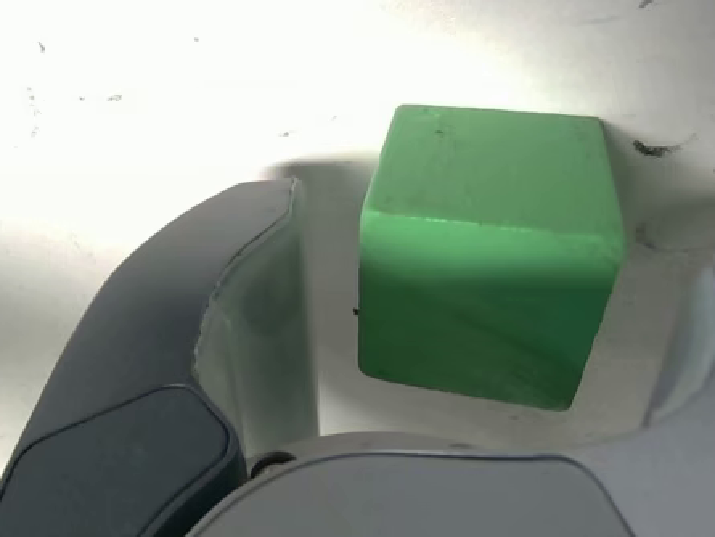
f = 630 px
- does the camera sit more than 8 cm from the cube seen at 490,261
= yes
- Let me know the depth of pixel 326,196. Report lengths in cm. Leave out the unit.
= 14.8
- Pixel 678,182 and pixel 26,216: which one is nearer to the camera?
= pixel 678,182
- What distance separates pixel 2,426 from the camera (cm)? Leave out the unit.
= 25.2
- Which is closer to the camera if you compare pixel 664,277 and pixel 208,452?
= pixel 208,452
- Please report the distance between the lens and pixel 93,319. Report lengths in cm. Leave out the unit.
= 8.4
